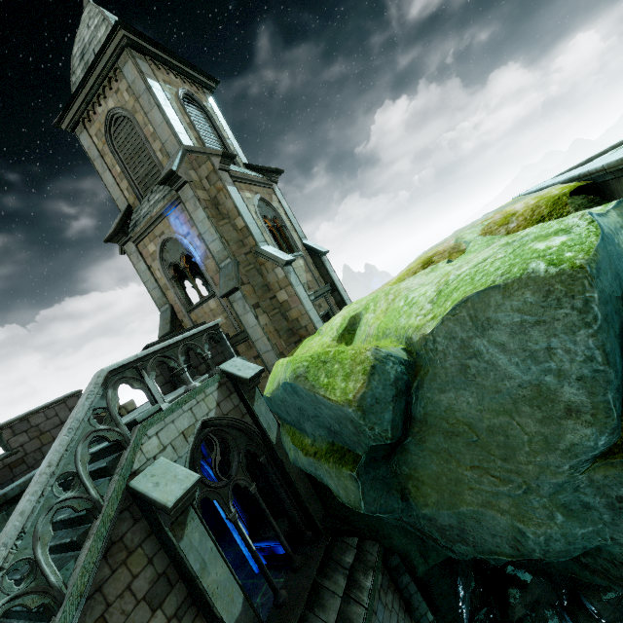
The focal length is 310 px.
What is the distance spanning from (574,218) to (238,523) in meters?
8.24

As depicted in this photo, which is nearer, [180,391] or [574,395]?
[574,395]

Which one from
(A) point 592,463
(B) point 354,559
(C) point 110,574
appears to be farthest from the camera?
(B) point 354,559

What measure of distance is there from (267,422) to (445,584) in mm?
8639

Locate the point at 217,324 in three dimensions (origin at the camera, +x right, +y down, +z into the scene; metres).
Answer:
(-2.71, 0.38, 8.99)

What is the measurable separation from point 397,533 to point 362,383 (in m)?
7.43

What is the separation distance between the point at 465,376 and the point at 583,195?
5.49 m

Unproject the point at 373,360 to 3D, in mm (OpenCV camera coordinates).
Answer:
(786, 625, 3963)

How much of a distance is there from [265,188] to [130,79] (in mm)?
6627

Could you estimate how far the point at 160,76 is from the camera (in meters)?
13.3

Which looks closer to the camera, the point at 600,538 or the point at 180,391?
the point at 600,538

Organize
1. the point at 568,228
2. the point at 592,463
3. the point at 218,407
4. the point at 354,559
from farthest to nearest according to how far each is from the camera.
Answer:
1. the point at 354,559
2. the point at 218,407
3. the point at 568,228
4. the point at 592,463

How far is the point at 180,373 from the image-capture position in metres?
7.41

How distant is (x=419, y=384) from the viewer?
13.7ft

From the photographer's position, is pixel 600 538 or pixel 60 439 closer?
pixel 600 538

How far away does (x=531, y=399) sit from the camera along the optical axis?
320 centimetres

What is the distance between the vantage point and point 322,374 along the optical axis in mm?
4402

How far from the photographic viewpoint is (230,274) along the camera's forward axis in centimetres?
1177

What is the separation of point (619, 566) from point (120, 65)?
19.1m

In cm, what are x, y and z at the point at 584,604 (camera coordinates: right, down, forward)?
(1340, 1441, 1529)

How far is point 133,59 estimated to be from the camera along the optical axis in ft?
40.7

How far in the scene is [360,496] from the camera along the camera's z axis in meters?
4.33

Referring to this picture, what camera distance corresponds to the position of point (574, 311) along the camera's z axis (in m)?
2.86
